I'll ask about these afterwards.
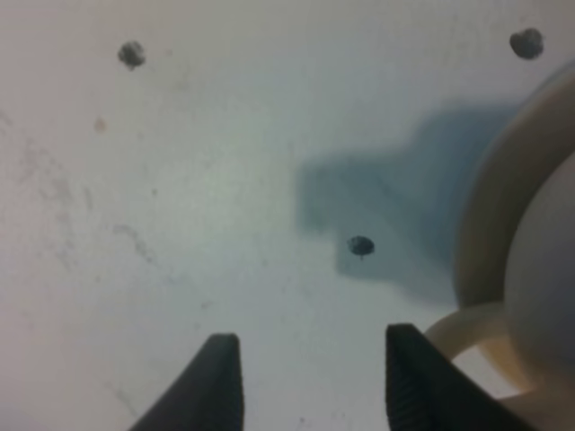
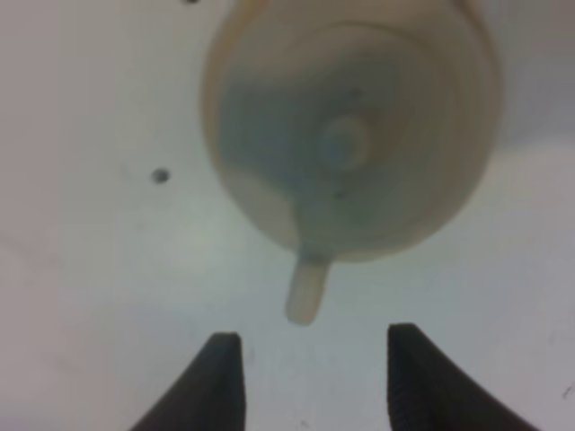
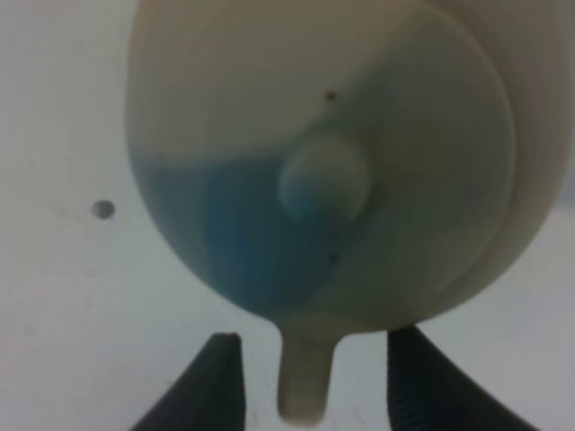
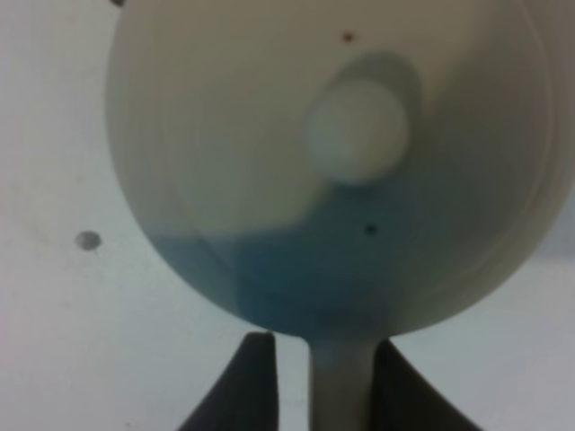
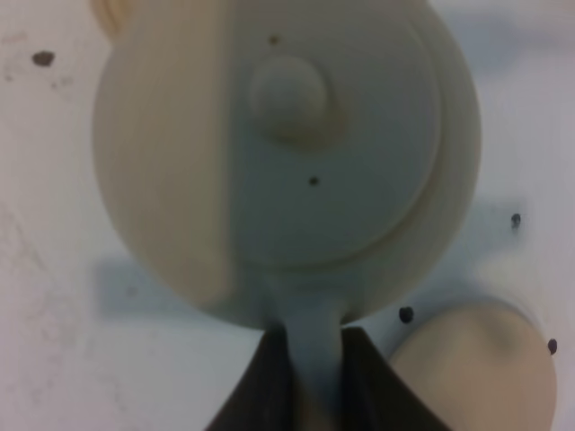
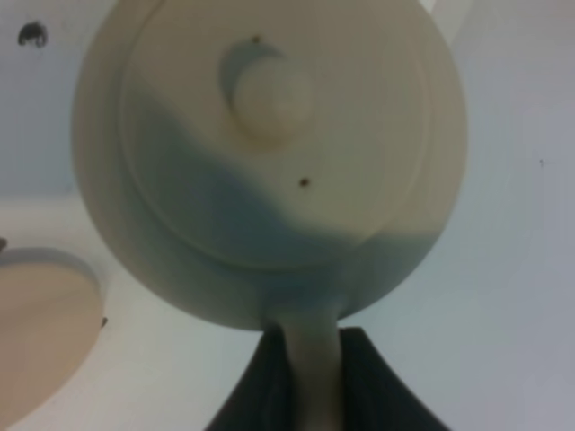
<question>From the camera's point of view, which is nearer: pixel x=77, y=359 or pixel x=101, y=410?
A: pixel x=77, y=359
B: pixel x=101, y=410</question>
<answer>A</answer>
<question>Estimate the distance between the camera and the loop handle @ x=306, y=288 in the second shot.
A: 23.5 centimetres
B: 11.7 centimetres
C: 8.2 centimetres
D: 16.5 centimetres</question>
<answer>A</answer>
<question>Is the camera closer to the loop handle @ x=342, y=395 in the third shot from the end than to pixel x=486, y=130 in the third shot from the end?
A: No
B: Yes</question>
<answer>B</answer>
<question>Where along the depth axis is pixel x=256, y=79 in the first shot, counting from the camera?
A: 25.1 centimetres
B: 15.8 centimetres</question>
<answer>B</answer>
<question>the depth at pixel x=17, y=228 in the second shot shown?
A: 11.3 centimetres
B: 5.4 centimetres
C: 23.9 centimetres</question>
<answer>C</answer>
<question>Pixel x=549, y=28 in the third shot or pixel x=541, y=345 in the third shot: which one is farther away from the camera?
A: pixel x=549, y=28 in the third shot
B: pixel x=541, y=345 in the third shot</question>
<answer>B</answer>
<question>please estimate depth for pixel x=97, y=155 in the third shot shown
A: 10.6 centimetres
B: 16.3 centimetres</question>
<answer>B</answer>
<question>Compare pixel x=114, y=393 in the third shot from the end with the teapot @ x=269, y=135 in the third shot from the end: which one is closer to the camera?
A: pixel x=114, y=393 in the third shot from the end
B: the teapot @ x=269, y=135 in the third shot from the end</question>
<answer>B</answer>
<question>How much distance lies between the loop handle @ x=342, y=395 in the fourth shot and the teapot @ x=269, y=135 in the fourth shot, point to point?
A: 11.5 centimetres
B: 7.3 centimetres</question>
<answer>B</answer>
